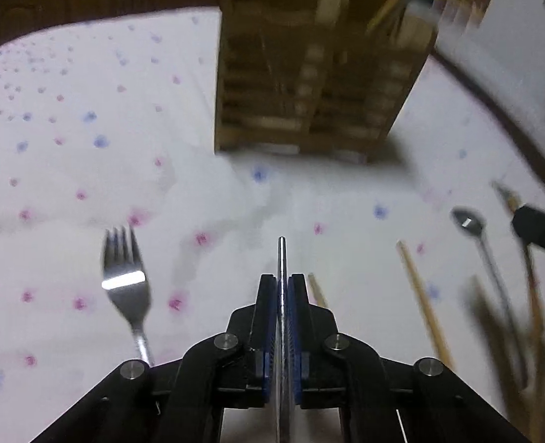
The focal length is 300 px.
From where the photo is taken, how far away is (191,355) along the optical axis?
0.08 metres

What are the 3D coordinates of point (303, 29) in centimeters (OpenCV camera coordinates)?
(1.8, -11.5, 15.6)

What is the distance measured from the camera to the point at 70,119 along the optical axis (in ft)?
0.73

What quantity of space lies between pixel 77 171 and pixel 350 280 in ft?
0.69

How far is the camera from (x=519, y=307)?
0.638 ft

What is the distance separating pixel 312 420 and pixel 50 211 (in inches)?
8.19

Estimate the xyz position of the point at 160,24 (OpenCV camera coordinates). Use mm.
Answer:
(-168, -287, 359)

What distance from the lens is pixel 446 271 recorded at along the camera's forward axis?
0.669ft

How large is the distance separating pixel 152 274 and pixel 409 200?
0.674ft

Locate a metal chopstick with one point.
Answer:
(281, 257)

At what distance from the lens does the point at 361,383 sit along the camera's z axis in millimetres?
65

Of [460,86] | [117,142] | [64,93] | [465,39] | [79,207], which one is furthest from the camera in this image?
[465,39]

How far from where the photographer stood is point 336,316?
0.17 m

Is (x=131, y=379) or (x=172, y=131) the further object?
(x=172, y=131)

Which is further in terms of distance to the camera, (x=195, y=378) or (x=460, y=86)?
(x=460, y=86)

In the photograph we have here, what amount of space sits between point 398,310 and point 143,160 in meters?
0.21

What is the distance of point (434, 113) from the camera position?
1.140 feet

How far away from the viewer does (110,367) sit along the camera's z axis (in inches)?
5.10
